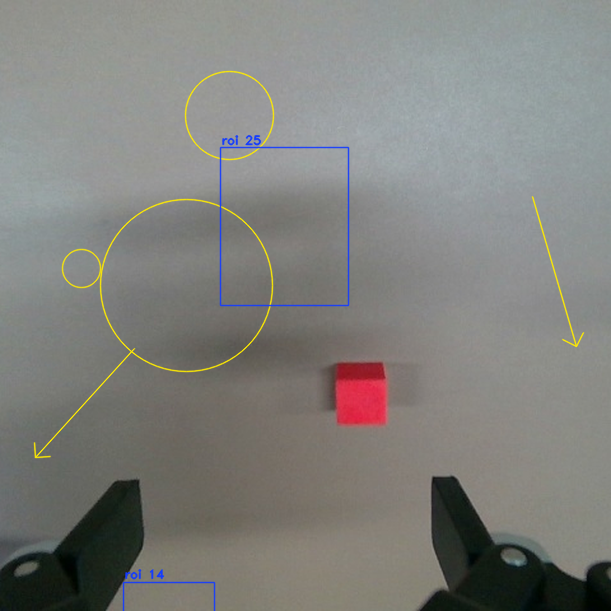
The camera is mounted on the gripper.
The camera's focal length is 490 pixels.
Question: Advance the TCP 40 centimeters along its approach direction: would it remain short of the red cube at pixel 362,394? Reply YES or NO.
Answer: NO

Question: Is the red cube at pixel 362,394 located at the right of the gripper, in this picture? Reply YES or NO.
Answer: YES

